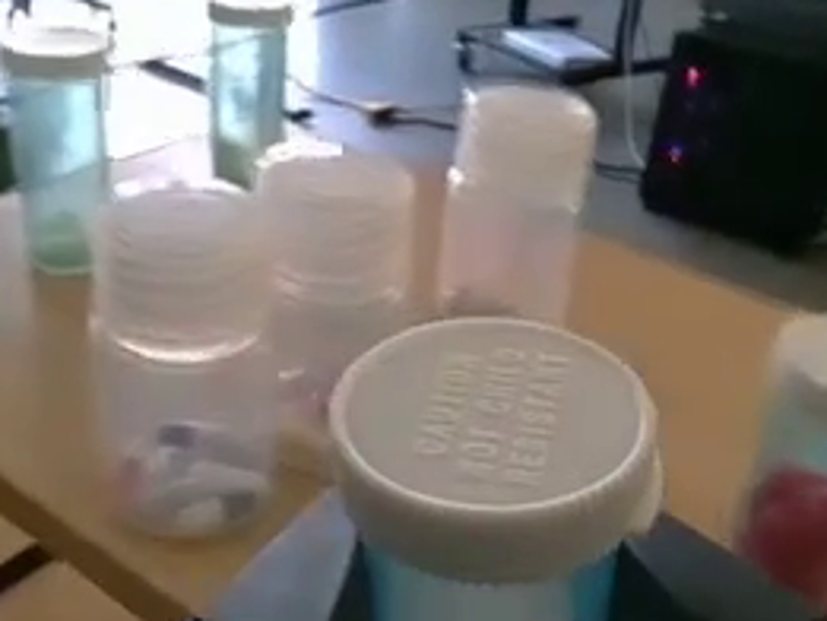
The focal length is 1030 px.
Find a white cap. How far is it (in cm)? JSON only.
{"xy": [499, 467], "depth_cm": 8.2}
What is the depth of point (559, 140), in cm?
24.0
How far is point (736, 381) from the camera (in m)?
0.27
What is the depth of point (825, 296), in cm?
247.8
